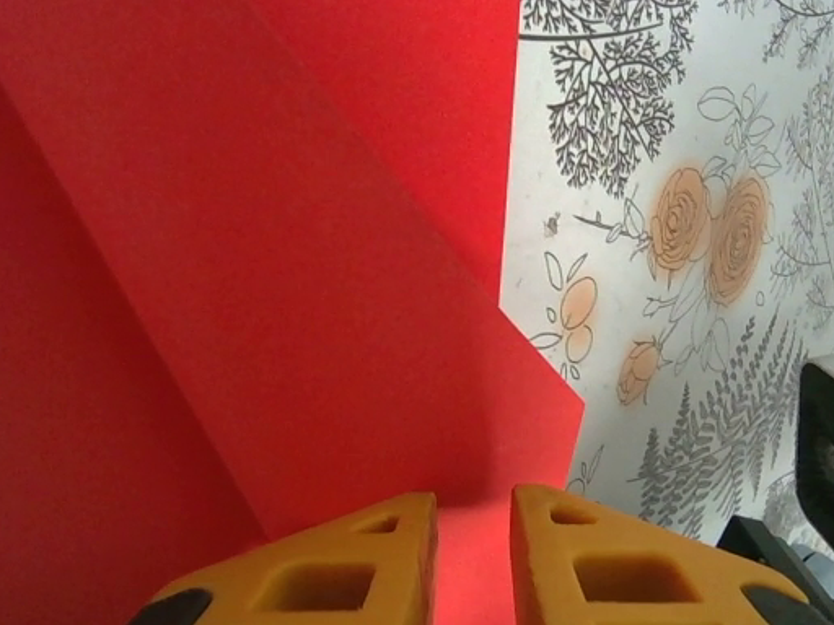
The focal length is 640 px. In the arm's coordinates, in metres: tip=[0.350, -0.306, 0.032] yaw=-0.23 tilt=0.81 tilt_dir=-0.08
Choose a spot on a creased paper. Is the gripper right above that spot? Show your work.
Creased paper: at (274, 215)
Where the gripper would land: (427, 489)
Error right in the image ~ -0.018 m
Error up in the image ~ 0.046 m
Image right, in the arm's axes = (cos(yaw), sin(yaw)) = (cos(-0.23), sin(-0.23)) = (0.974, -0.228)
Image up, in the arm's axes = (-sin(yaw), cos(yaw)) = (0.228, 0.974)
Move = error right * image right + error up * image up = -0.018 * (0.974, -0.228) + 0.046 * (0.228, 0.974) = (-0.007, 0.049) m
Target = tip + move = (0.350, -0.306) + (-0.007, 0.049) = (0.343, -0.257) m
Length of the move = sqrt((-0.007)**2 + 0.049**2) = 0.049 m
Lined up (within 0.02 m)? 0.049 >= 0.02, so no
